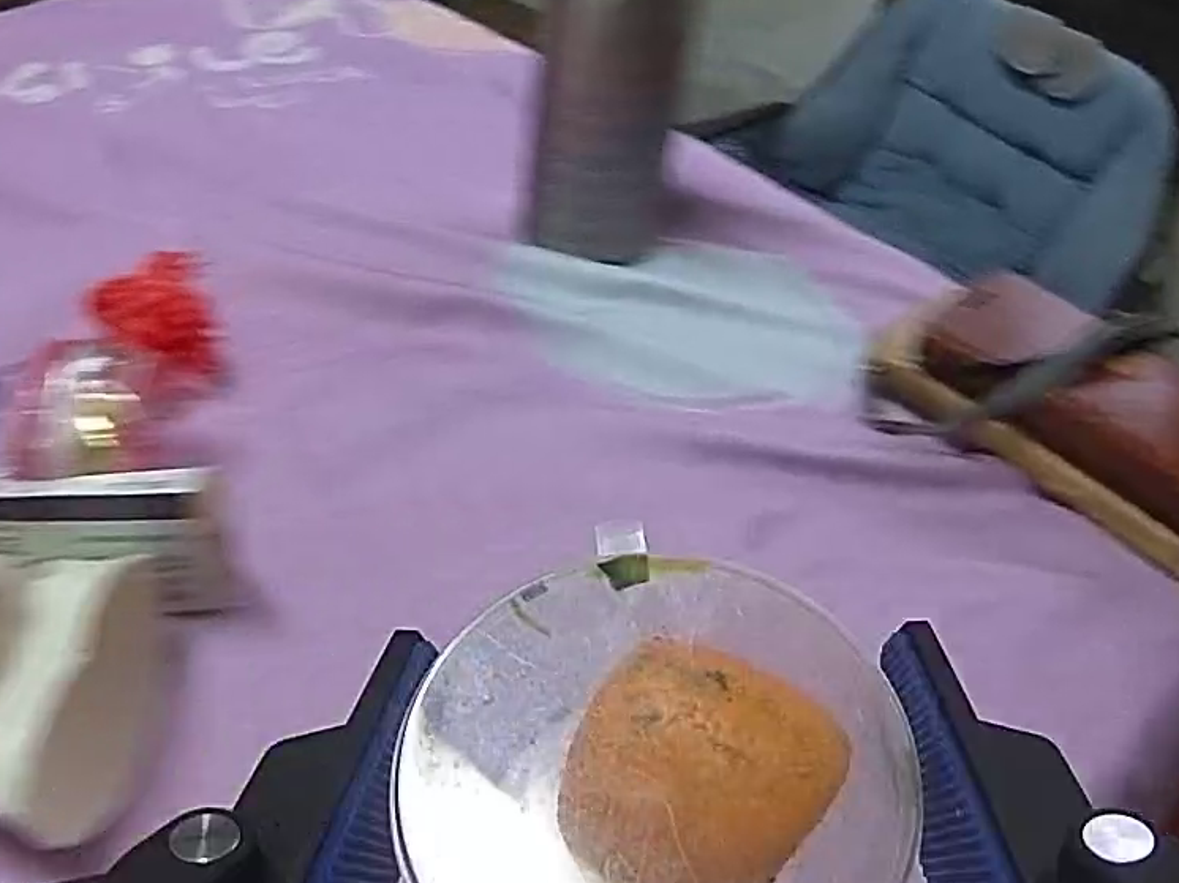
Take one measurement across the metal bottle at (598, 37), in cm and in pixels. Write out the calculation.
True size: about 6.7 cm
Opposite edges: (538, 31), (686, 47)
Apparent size = sqrt((686 - 538)^2 + (47 - 31)^2) = 149 px
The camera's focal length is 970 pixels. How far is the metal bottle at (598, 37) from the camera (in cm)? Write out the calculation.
Depth = focal length * true size / apparent size = 970 * 6.7 / 149 = 43.6 cm
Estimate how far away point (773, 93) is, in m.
1.438
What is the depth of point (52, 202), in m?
0.434
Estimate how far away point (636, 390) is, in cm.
38.4
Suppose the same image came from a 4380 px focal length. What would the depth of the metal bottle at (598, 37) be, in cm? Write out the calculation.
Depth = focal length * true size / apparent size = 4380 * 6.7 / 149 = 197.0 cm
